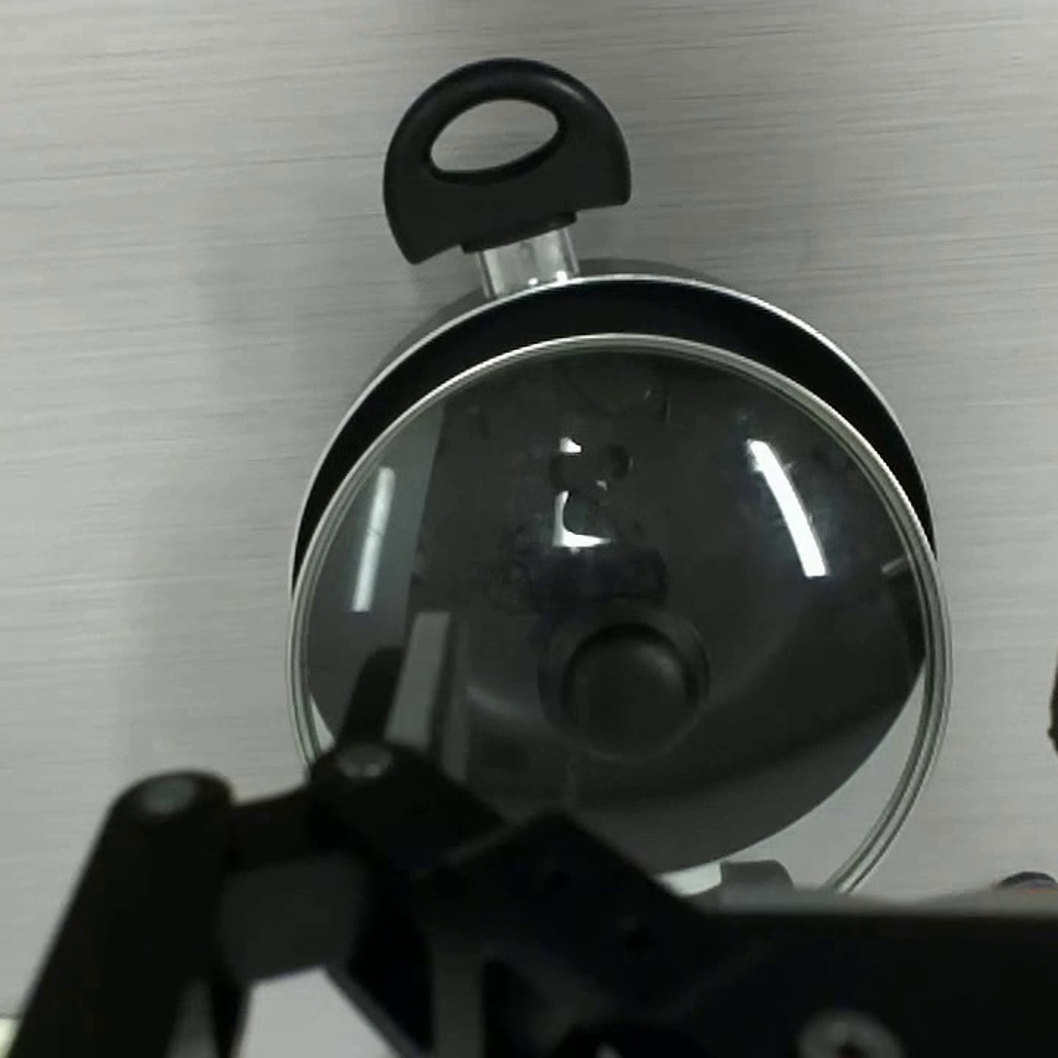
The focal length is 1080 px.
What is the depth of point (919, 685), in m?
0.418
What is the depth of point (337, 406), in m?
0.484
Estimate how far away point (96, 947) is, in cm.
9.0
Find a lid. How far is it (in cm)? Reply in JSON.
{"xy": [620, 501], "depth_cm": 39.0}
